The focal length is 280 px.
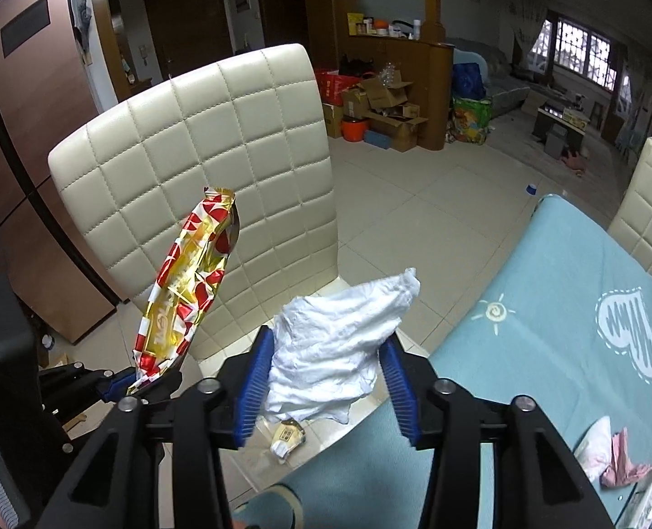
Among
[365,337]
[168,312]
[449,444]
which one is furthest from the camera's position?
[168,312]

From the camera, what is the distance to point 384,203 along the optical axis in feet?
5.099

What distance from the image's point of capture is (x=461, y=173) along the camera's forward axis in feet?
5.700

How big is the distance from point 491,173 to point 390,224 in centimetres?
103.8

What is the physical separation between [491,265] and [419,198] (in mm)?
589

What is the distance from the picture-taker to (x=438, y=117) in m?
1.765

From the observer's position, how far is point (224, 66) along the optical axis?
0.283 metres

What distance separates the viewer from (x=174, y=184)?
32.0cm

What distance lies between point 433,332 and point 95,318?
65.33 inches

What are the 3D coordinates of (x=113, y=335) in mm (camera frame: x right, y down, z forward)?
(-1096, 362, 1102)

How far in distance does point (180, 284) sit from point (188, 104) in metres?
0.242

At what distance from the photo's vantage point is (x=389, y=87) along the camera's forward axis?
1646mm

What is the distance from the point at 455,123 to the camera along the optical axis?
1992 millimetres

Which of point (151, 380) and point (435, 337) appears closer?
point (151, 380)

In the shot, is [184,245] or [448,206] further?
[448,206]

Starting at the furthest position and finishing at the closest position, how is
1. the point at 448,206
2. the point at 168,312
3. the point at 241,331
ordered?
the point at 448,206 > the point at 241,331 > the point at 168,312

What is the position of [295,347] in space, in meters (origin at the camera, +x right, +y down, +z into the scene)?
(-0.013, 0.034, 0.112)

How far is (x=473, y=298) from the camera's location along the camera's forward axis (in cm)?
110.9

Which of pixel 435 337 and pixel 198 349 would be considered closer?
pixel 198 349

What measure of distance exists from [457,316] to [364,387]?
3.618ft

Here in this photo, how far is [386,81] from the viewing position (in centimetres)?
165.5

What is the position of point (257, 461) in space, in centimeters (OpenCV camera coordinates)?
(-12.2, 35.1, 39.8)

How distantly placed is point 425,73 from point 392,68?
25.3cm
